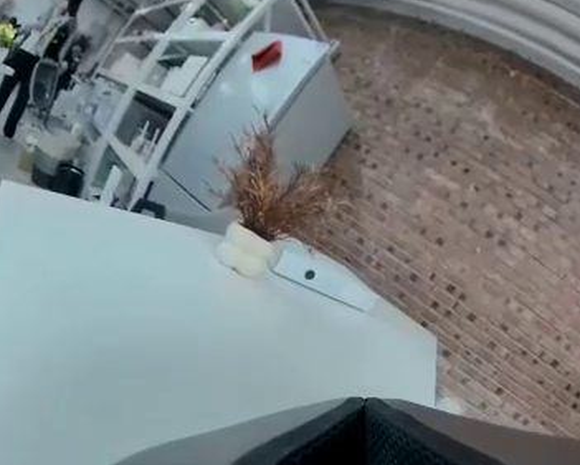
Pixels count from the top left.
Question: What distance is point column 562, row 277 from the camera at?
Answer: That's 78.1 centimetres.

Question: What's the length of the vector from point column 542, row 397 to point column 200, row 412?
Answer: Looks like 162.2 centimetres.

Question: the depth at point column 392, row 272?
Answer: Depth: 125.5 centimetres.

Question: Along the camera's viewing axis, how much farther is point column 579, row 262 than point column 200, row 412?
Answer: by 56.6 centimetres

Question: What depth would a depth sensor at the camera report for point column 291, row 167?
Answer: About 131.2 centimetres from the camera.

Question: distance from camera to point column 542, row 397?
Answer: Roughly 68.9 centimetres from the viewpoint.

